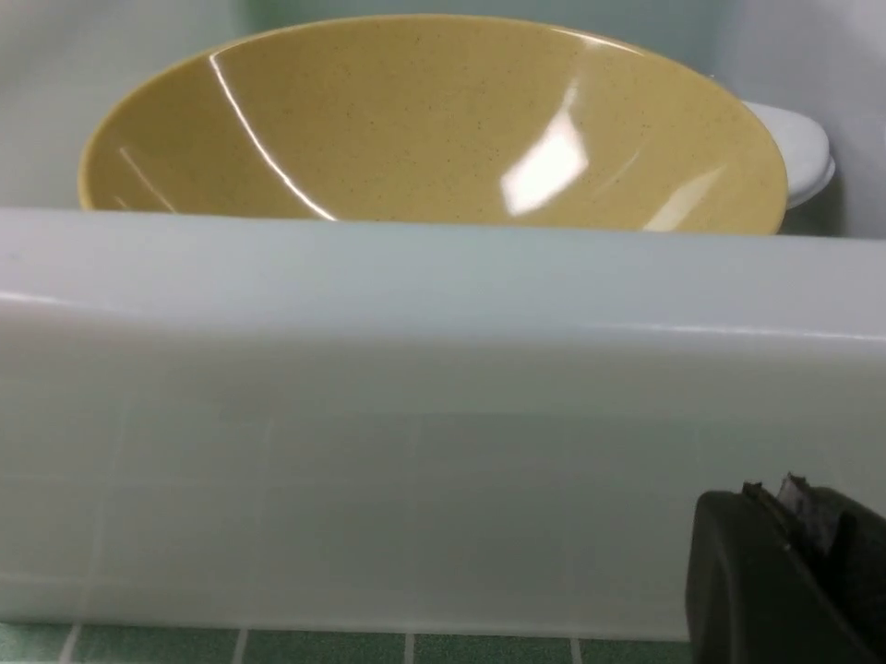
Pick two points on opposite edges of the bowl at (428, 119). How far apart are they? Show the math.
Actual size ~ 21.5 cm
Edge pixels: (112, 108), (767, 130)
Apparent size = sqrt((767 - 112)**2 + (130 - 108)**2) = 655 px
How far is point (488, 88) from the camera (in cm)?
35.2
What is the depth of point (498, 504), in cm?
17.7
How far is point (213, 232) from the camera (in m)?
0.138
